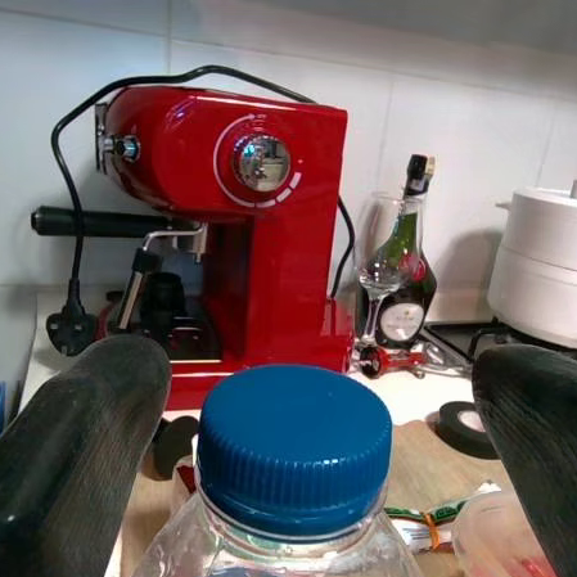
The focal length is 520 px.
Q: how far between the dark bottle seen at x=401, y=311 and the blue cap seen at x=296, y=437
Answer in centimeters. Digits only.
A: 59
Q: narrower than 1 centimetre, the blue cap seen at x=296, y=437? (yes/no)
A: No.
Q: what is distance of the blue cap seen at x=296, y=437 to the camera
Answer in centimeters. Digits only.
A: 7
